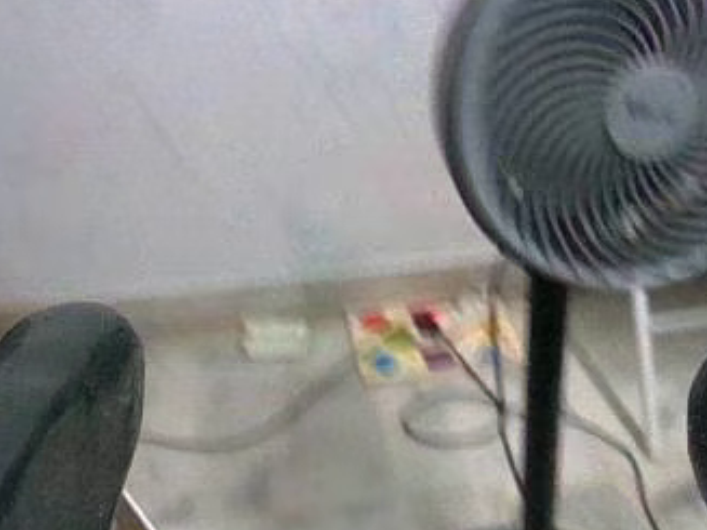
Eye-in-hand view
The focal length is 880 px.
| the point at 271,481 camera distance | 119 cm |
| distance between the point at 271,481 and the point at 437,433 | 25 cm |
| Euclidean the point at 537,386–the point at 615,232 | 23 cm |
| the point at 537,386 depth value | 80 cm |
| farther item, the point at 437,433 vs the point at 615,232 | the point at 437,433 |
| the point at 677,29–the point at 658,53 distance | 2 cm |
| closest between the point at 658,53 and the point at 362,407 | the point at 658,53 |
| the point at 677,29 z distance from camera | 56 cm |
